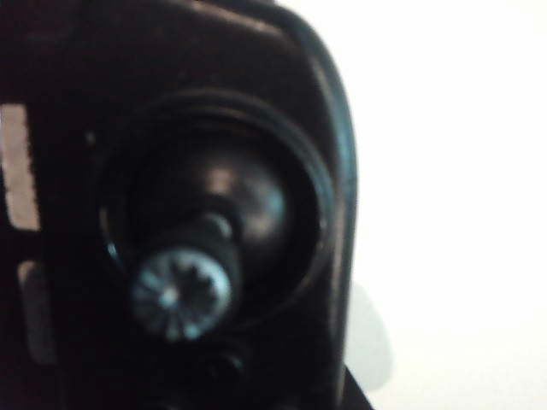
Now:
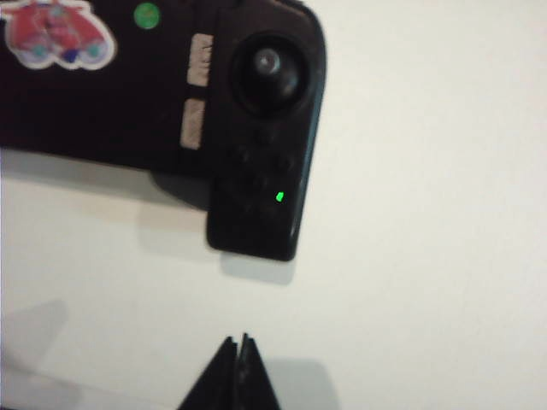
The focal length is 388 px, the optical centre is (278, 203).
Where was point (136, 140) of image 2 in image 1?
out of view
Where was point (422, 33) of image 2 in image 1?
[532, 29]
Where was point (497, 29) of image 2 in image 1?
out of view
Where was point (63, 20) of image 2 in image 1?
out of view
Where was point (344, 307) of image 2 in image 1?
out of view
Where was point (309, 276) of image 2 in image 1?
out of view
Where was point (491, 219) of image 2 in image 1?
out of view
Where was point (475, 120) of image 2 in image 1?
out of view
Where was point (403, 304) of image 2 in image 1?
out of view
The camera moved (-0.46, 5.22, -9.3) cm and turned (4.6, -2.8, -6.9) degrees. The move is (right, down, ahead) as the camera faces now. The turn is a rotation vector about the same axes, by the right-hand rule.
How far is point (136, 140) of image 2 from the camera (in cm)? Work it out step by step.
Same point in image 1: out of view, so can't triangulate
Depth by eye ≈ 16.3 cm
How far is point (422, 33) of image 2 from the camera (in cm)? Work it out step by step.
Same point in image 1: (532, 29)
Lens distortion: small
Corrected for the turn = (532, 29) rotated by (-4.6, 2.8, 6.9) degrees = (570, 92)
Disparity in x = 570 − 422 = 148 px
Pixels from centre = 570 − 278 = 292 px
Depth = (focal length × move right − pixels from centre × move ahead) / disparity = (388 × (-0.46) − 292 × (-9.3)) / 148 = (-178.48 − (-2715.6)) / 148 = 2537.12 / 148 = 17.1 cm
